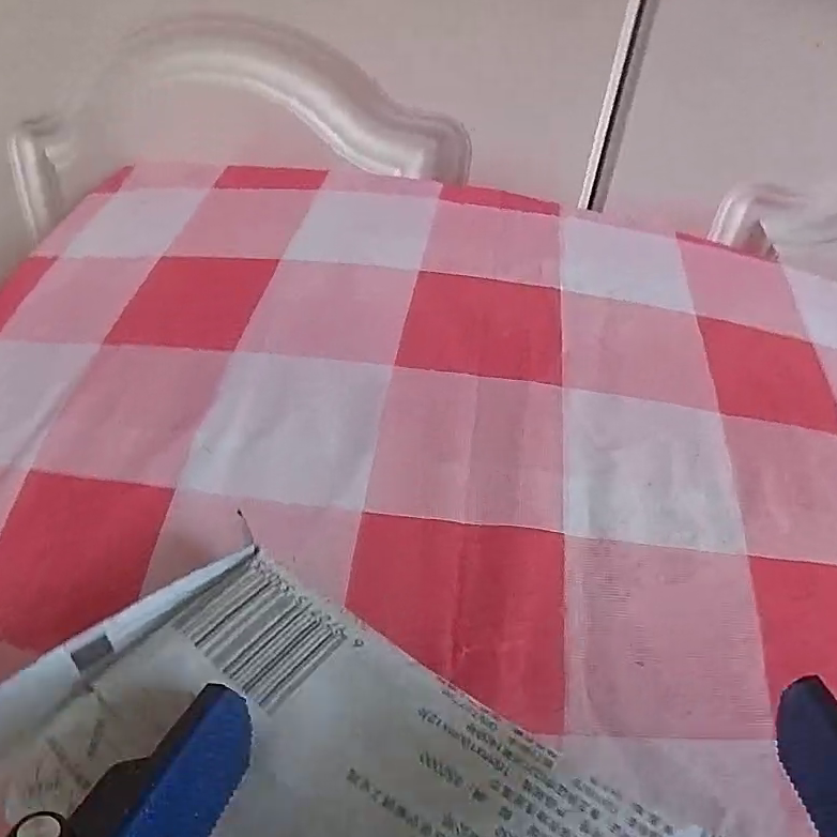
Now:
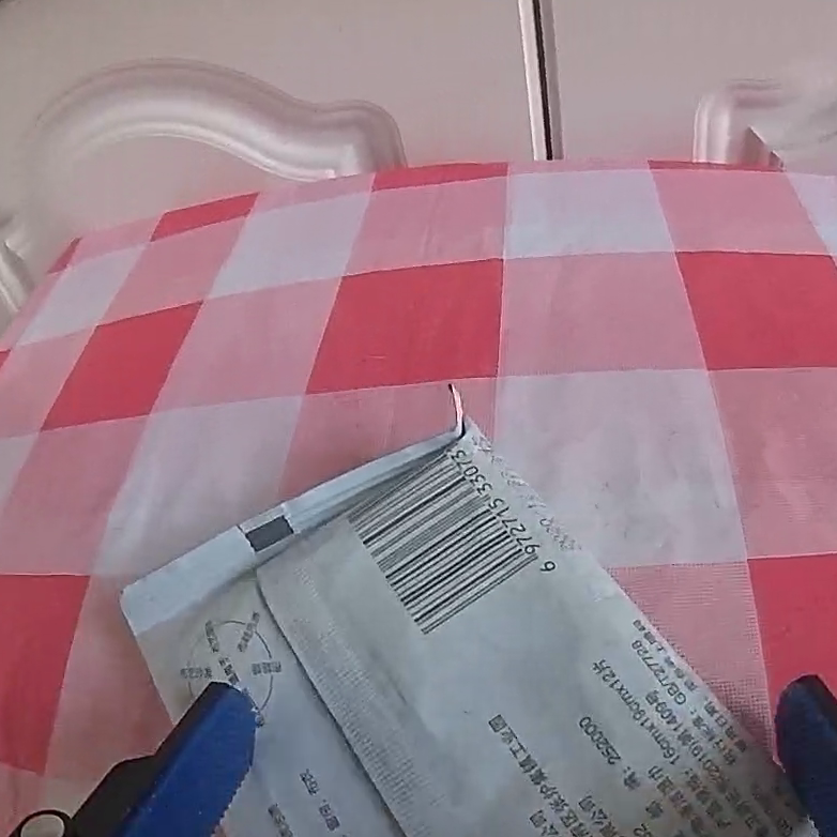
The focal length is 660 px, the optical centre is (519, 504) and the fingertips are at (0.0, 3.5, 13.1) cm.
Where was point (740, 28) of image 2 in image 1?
[778, 141]
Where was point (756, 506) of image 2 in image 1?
[754, 518]
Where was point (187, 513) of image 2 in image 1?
[283, 446]
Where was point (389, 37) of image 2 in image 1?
[490, 69]
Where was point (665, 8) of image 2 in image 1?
[725, 110]
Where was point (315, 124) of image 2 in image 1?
[396, 124]
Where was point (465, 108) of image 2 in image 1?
[531, 146]
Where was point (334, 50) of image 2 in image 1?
[438, 65]
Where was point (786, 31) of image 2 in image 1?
[814, 152]
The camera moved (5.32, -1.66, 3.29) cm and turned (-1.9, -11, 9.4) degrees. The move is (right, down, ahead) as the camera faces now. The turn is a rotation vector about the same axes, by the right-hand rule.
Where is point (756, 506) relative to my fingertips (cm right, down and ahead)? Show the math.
In image 1: (754, 518)
Lens distortion: small
Corrected for the turn = (754, 518) rotated by (1.9, 11, -9.4) degrees = (906, 443)
Parallax in x = 906 − 756 = 150 px
Pixels from centre = 906 − 519 = 387 px
Depth = (focal length × move right − pixels from centre × move ahead) / parallax = (660 × 5.32 − 387 × 3.29) / 150 = (3511.2 − 1273.23) / 150 = 2237.97 / 150 = 14.9 cm
Right of the camera ≈ 5.6 cm
Down from the camera ≈ 0.1 cm
Offset = (right, down, depth) − fingertips = (5.6, 0.1, 14.9) − (0.0, 3.5, 13.1) = (5.6, -3.4, 1.8) cm
Between the fingers? no
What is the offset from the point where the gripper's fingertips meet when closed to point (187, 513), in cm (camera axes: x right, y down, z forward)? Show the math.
In image 1: (283, 446)
Lens distortion: too large to triangulate
Depth ≈ 16.0 cm
Right of the camera ≈ -8.9 cm
Down from the camera ≈ 0.2 cm
Offset = (right, down, depth) − fingertips = (-8.9, 0.2, 16.0) − (0.0, 3.5, 13.1) = (-8.9, -3.3, 2.9) cm
Between the fingers? no
